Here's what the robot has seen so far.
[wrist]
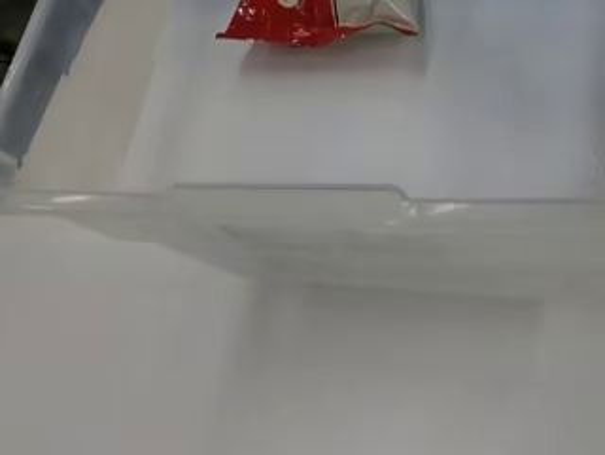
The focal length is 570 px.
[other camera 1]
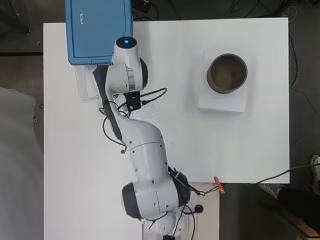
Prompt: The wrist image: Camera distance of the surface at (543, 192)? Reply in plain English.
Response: 0.354 metres, roughly.

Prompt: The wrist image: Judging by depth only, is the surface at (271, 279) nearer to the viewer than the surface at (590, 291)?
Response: no

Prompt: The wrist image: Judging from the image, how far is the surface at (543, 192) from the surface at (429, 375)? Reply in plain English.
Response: Around 0.132 metres.

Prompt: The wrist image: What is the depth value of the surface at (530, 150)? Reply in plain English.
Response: 0.365 metres.

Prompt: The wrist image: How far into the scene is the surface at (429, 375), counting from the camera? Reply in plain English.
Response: I'd estimate 0.341 metres.

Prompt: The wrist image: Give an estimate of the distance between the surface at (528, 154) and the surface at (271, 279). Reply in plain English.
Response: That's roughly 0.188 metres.

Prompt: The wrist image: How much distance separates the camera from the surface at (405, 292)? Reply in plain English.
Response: It's 0.366 metres away.

